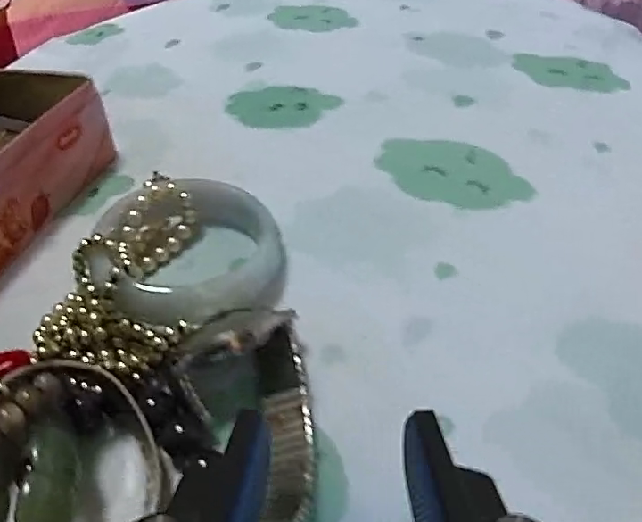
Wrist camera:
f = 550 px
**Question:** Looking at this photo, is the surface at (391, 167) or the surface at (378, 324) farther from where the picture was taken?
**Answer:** surface at (391, 167)

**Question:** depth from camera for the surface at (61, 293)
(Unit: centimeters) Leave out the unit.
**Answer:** 21.0

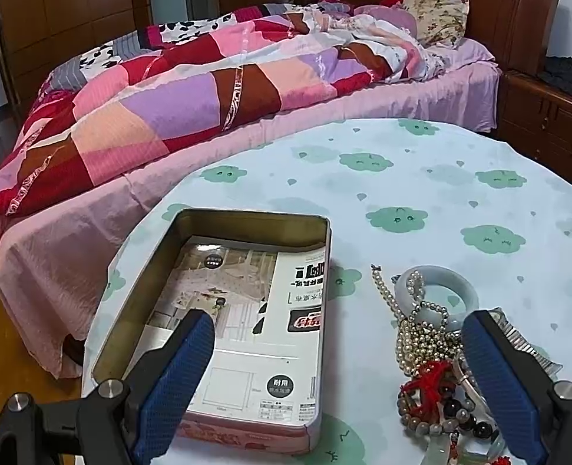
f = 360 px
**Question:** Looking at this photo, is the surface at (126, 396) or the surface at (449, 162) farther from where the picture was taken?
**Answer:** surface at (449, 162)

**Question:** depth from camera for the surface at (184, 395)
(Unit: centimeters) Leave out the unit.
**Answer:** 9.2

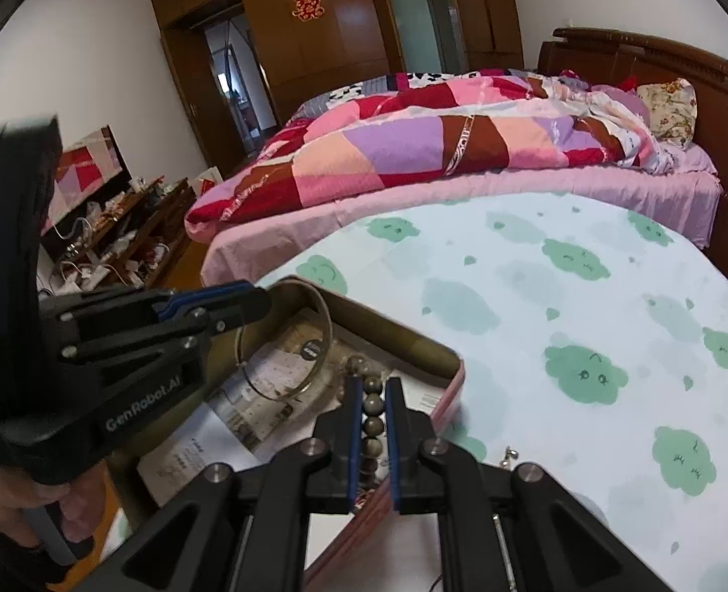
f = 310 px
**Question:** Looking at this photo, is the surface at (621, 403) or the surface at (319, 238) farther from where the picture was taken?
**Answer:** surface at (319, 238)

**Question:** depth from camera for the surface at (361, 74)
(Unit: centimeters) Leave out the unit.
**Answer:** 244.6

